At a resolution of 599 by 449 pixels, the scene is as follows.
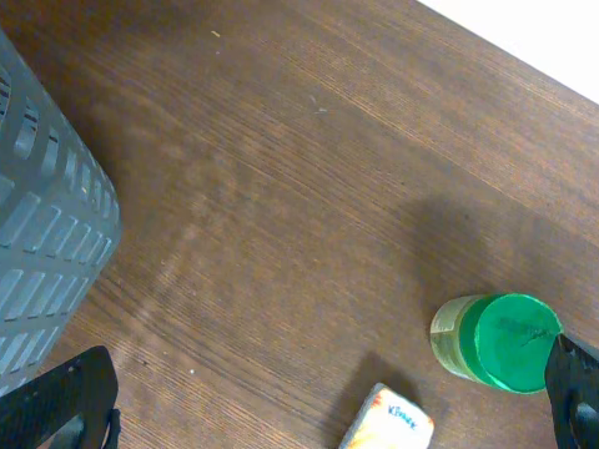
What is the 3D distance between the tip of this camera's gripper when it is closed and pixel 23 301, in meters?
0.205

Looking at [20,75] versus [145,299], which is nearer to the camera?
[20,75]

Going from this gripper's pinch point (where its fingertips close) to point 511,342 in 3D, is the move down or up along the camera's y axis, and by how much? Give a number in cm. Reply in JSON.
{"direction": "down", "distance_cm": 4.6}

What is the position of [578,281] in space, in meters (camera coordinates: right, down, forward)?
(0.263, 0.054, 0.365)

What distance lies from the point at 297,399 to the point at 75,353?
0.589 feet

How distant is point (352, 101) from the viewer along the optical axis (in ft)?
1.286

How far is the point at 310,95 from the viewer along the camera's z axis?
0.391 metres

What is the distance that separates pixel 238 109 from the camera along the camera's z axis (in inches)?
15.07

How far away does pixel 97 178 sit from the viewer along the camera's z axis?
0.271 metres

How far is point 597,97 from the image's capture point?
0.406m

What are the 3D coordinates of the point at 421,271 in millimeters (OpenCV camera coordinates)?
(109, 42, 358)

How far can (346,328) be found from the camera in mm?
343

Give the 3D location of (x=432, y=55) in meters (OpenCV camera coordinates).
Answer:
(0.137, -0.174, 0.410)

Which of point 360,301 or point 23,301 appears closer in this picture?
point 23,301

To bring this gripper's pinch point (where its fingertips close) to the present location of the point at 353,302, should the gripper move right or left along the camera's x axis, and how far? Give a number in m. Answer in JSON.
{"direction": "right", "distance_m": 0.043}

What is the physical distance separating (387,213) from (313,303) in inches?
4.15

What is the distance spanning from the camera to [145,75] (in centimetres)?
38.5

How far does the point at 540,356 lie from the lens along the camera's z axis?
263 mm

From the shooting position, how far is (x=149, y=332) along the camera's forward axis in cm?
33.3

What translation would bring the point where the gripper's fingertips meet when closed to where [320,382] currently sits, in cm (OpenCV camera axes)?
(1.3, 9.6, 23.7)

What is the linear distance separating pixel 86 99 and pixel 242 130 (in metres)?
0.143

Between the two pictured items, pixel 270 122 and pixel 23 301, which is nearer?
pixel 23 301

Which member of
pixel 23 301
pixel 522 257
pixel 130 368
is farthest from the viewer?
pixel 522 257

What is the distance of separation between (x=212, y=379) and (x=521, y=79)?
417 mm

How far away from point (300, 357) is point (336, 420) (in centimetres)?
5.8

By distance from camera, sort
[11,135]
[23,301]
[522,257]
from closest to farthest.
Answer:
[11,135]
[23,301]
[522,257]

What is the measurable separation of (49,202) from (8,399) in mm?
159
